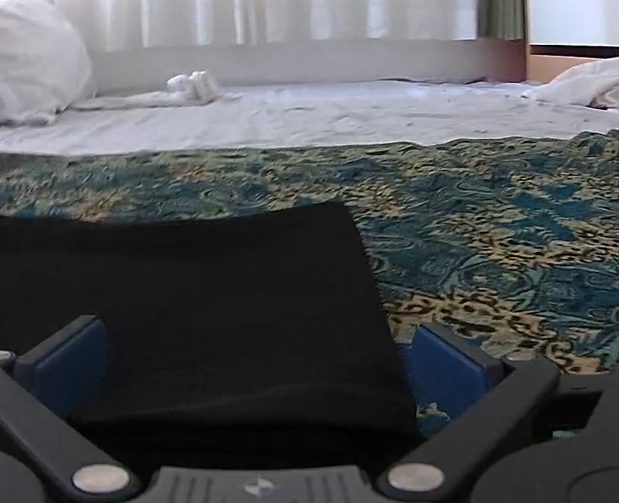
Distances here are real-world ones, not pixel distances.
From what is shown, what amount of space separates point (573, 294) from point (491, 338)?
0.209ft

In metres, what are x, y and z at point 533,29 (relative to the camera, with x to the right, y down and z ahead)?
(0.724, -0.679, 1.506)

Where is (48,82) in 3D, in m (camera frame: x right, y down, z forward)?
(-0.587, -0.373, 1.076)

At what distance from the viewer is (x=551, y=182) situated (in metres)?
0.455

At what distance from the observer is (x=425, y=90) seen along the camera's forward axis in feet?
4.478

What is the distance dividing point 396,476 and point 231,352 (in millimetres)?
134

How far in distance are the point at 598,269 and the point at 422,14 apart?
1595 mm

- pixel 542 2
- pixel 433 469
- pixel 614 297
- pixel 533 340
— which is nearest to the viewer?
pixel 433 469

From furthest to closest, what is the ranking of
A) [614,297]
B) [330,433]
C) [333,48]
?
[333,48] → [614,297] → [330,433]

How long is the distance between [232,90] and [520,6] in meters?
0.978

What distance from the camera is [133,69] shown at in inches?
62.64

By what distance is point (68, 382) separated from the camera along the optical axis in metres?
0.107

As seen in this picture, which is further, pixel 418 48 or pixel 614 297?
pixel 418 48

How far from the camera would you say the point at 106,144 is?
74.0 cm

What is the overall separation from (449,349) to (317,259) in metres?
0.138

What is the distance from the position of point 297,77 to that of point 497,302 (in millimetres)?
1532

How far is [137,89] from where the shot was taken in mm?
1611

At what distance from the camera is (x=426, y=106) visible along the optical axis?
1.026 m

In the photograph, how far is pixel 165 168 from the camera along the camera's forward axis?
1.806 ft

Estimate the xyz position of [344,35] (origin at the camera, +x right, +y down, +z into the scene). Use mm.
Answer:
(121, -689, 1645)

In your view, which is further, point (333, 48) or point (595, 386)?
point (333, 48)

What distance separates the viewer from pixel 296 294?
0.222 meters

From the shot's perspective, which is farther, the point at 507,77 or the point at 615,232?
the point at 507,77
